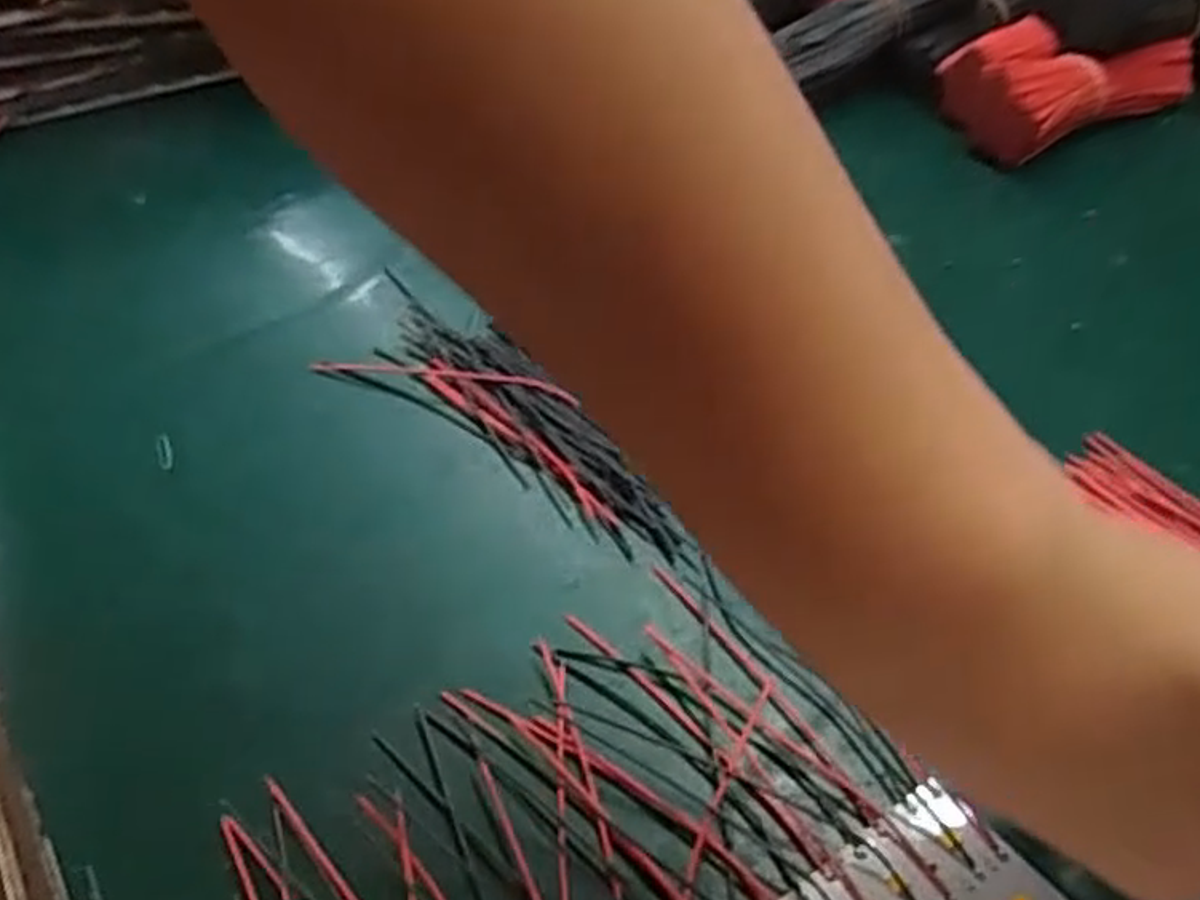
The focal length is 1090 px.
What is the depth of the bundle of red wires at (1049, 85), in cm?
53.6
